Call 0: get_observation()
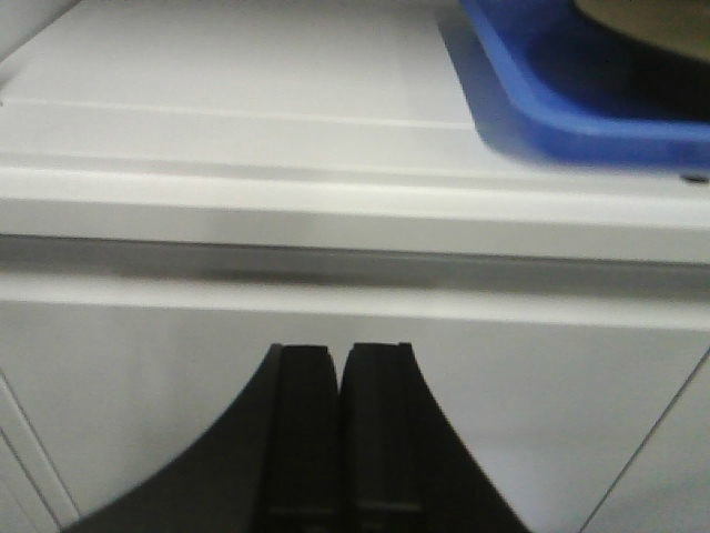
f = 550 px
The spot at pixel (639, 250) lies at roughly twenty-eight centimetres from the camera.
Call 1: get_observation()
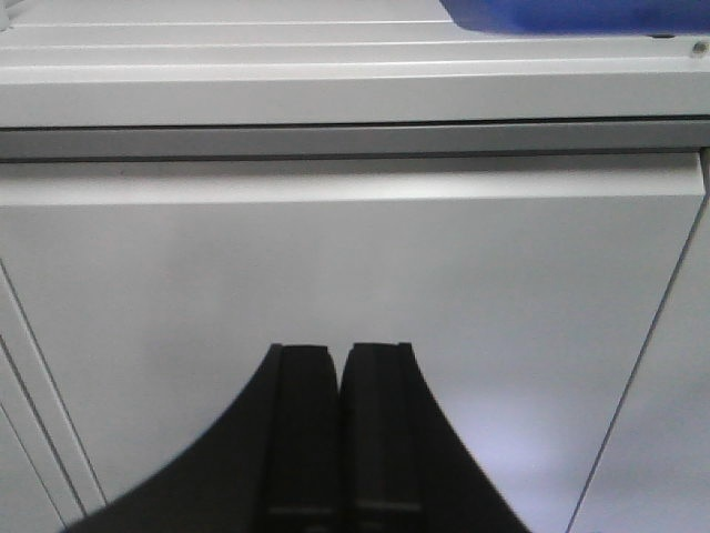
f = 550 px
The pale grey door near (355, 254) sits thirty-five centimetres from the camera.
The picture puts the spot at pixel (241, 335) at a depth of thirty-nine centimetres.
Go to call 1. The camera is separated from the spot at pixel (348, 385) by nine centimetres.
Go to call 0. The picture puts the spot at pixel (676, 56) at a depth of twenty-nine centimetres.
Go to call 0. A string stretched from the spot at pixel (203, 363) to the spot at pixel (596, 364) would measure twenty-four centimetres.
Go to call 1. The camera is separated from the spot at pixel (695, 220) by thirty-three centimetres.
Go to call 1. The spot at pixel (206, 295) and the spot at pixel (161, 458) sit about nineteen centimetres from each other.
